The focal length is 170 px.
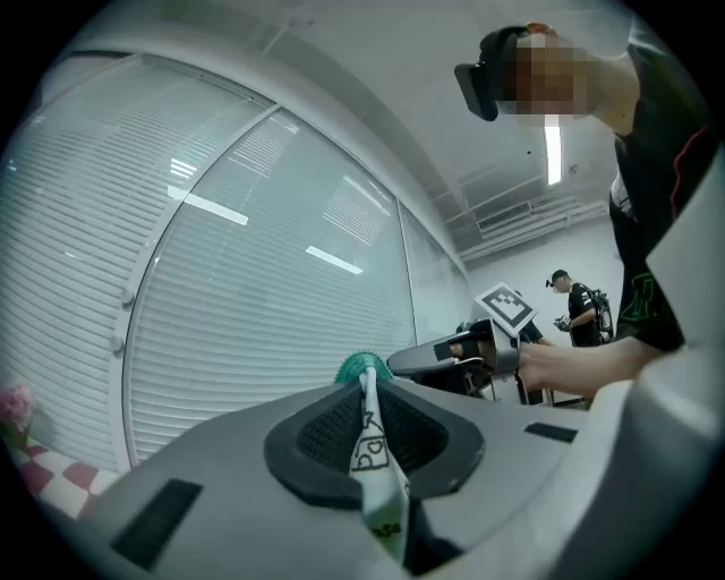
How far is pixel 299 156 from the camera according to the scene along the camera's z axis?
669 mm

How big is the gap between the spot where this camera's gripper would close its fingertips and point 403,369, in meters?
0.093

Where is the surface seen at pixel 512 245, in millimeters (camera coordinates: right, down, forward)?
(2360, -737, 2158)

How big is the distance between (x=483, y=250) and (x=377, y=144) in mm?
2245

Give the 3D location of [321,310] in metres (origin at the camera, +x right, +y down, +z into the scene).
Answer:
(-0.142, 0.065, 0.559)

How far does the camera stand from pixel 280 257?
1.644 ft

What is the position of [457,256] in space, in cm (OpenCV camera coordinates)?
(143.6, -54.0, 241.2)

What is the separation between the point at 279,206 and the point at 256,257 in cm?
22.6

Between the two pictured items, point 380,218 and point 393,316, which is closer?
point 393,316

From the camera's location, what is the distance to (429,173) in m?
1.933

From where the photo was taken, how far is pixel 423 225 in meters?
1.595

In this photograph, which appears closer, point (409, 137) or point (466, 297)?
point (409, 137)

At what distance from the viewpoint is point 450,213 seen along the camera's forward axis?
2434 millimetres

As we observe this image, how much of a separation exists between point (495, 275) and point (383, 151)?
98.36 inches

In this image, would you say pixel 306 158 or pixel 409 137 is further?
pixel 409 137

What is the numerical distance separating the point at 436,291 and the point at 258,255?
4.184 ft

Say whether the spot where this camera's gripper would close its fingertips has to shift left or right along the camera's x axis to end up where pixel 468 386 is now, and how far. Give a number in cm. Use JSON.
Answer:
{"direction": "right", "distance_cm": 12.9}

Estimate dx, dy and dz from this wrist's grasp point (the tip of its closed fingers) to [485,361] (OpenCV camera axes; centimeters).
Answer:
(13.6, 3.0, 6.0)

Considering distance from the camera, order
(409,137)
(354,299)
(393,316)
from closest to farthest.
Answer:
(354,299) → (393,316) → (409,137)

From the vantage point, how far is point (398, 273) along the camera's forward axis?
975 millimetres

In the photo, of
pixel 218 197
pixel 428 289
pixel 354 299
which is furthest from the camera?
pixel 428 289

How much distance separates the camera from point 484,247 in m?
2.382

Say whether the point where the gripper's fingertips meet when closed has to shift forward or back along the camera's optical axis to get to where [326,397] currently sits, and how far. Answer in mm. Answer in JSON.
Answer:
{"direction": "back", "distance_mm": 29}

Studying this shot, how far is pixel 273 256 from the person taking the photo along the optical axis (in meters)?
0.484

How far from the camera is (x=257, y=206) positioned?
476 mm

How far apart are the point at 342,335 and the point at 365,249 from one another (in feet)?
1.436

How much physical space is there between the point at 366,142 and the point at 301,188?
3.747ft
